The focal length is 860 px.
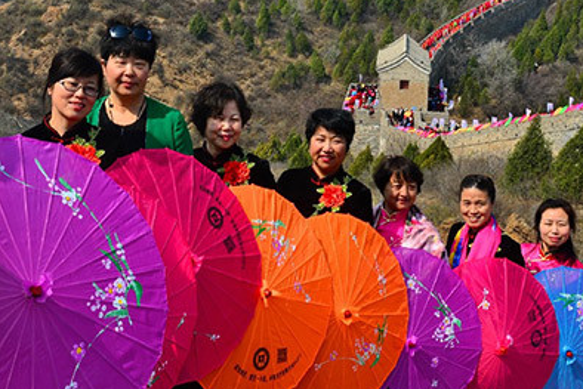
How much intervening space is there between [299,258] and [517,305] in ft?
3.71

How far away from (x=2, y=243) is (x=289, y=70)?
32317 millimetres

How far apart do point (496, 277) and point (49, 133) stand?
2.10m

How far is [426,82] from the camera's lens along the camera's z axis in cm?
2552

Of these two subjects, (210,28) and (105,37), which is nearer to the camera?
(105,37)

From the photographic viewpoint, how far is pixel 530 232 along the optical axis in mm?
17178

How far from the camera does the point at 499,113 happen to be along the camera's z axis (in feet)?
94.4

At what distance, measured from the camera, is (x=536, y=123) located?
21071mm

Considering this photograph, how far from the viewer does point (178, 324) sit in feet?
9.72

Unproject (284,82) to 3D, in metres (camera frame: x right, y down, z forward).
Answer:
(-0.27, -4.51, 34.32)

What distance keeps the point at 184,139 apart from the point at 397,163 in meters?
1.14

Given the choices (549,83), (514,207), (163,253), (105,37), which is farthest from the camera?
(549,83)

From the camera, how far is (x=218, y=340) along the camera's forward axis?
10.8 feet

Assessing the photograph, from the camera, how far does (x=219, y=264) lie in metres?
3.25

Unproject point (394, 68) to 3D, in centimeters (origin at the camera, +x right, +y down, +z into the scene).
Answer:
(304, -373, 2545)

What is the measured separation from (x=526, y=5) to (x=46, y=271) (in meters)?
36.1

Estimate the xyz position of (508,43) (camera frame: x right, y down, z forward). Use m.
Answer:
(8.44, -5.91, 33.60)

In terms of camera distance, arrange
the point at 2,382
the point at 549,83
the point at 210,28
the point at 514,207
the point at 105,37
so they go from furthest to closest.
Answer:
the point at 210,28, the point at 549,83, the point at 514,207, the point at 105,37, the point at 2,382

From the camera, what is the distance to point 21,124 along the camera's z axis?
197 inches

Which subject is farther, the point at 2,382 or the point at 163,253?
the point at 163,253

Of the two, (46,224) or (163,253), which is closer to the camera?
(46,224)

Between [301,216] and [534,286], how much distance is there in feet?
3.92

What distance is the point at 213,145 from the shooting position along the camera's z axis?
4046mm
